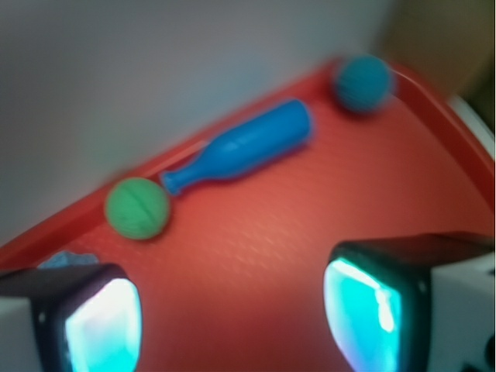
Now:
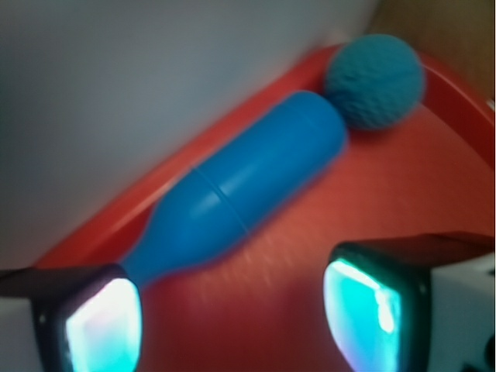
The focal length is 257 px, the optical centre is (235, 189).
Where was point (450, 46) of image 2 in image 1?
[427, 66]
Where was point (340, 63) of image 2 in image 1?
[345, 70]
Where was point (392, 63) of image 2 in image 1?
[374, 74]
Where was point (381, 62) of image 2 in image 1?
[367, 72]
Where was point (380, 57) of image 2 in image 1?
[368, 70]
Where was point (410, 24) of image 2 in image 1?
[403, 49]
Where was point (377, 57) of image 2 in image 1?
[365, 69]
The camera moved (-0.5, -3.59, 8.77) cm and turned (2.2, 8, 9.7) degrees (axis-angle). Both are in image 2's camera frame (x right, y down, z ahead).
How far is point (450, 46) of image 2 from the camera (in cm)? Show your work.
Same point in image 1: (427, 66)
Lens distortion: too large to triangulate
Estimated depth ≈ 11.2 cm
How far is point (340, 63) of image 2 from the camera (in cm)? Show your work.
Same point in image 1: (345, 70)
Lens distortion: small
With the camera's turn undone = (345, 70) rotated by (-2.2, -8, -9.7) degrees = (284, 74)
Shift in x = 284 - 340 = -56 px
Pixels from centre = 284 - 235 = 49 px
Depth = (focal length · move right - pixels from centre · move ahead) / shift = (257 · (-0.5) - 49 · 8.77) / (-56) = (-128.5 - 429.73) / (-56) = -558.23 / (-56) = 10.0 cm
